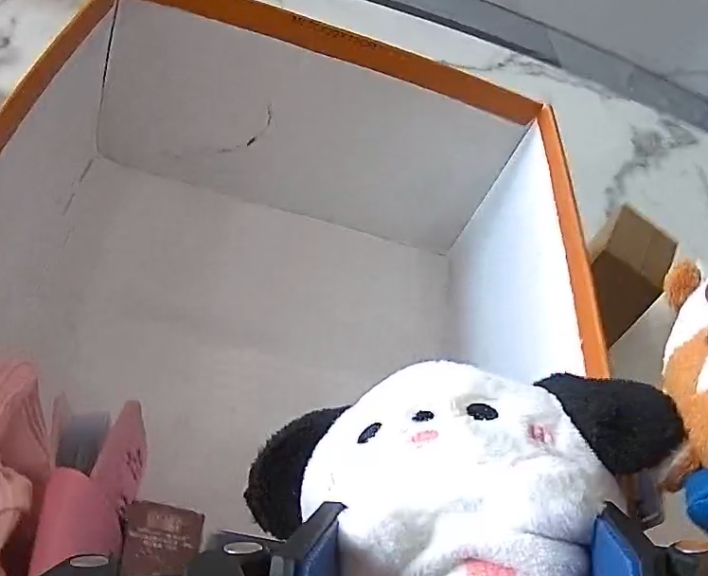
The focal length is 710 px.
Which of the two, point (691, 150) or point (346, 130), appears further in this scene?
point (691, 150)

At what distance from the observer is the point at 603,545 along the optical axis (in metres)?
0.110

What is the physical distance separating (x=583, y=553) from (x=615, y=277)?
275 millimetres

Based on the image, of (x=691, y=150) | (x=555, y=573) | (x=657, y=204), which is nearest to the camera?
(x=555, y=573)

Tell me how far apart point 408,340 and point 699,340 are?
187 mm

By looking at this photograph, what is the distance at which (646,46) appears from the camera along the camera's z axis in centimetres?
182.0

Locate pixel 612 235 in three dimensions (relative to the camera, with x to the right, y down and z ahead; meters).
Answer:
(0.144, -0.031, 0.377)

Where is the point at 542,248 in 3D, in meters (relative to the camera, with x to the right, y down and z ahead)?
(0.078, -0.017, 0.287)

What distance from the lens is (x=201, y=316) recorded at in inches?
12.35

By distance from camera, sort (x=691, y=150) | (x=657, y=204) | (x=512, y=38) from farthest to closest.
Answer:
1. (x=512, y=38)
2. (x=691, y=150)
3. (x=657, y=204)

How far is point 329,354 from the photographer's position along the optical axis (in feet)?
1.062

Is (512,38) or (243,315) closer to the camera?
(243,315)

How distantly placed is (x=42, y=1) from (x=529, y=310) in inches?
15.68

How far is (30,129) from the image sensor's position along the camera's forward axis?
228 millimetres

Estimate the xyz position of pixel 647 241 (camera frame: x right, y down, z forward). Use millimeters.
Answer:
(167, -29, 381)

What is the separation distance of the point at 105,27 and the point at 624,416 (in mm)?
247

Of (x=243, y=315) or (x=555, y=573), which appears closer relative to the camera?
(x=555, y=573)

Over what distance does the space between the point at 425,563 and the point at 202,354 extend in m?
0.201

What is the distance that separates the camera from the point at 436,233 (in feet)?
1.225

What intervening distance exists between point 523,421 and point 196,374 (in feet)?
0.615

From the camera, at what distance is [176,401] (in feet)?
0.931

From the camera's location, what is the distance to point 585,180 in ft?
1.688

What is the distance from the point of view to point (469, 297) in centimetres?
34.4
